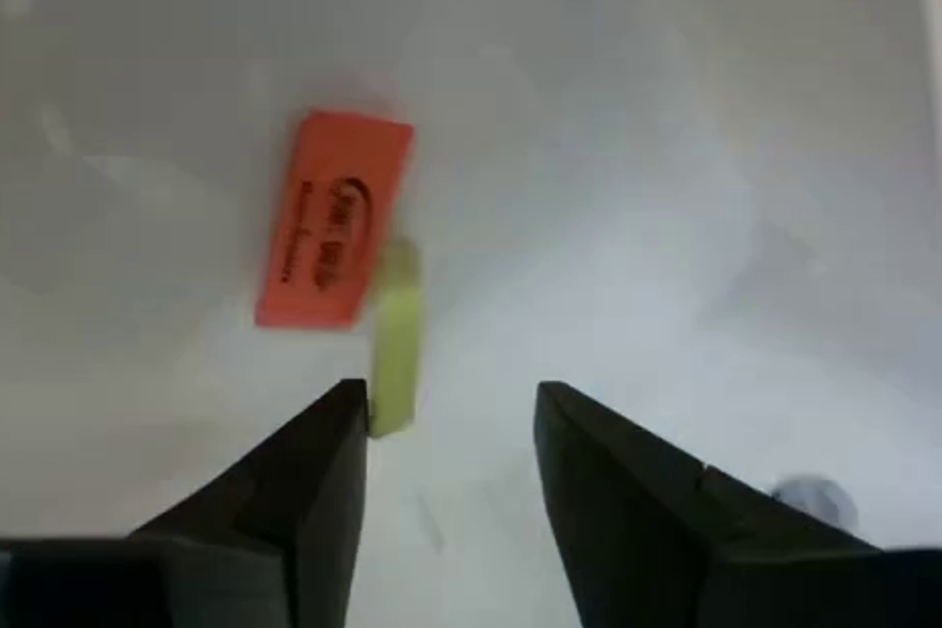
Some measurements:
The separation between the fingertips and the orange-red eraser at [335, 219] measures 4 centimetres.
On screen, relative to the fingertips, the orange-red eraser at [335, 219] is higher.
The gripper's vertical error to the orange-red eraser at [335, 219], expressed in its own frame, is 3 centimetres up.
